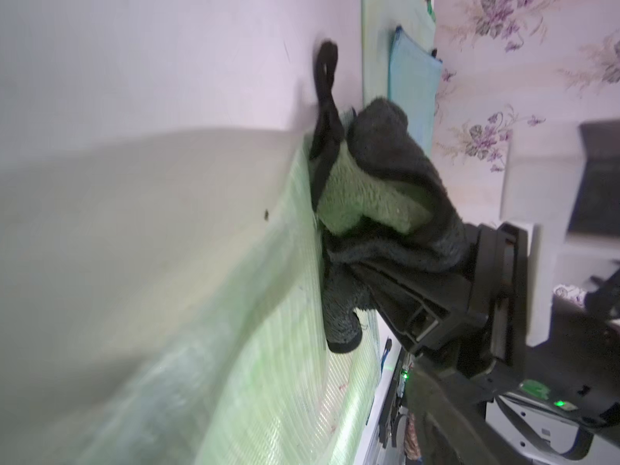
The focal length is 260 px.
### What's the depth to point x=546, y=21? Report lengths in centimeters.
46.6

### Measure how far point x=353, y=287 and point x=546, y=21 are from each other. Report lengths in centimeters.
61.1

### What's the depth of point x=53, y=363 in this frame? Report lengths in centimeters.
6.0

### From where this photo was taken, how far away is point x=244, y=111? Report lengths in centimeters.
9.3

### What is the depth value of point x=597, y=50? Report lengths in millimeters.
454

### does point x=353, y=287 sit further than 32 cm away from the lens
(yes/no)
no

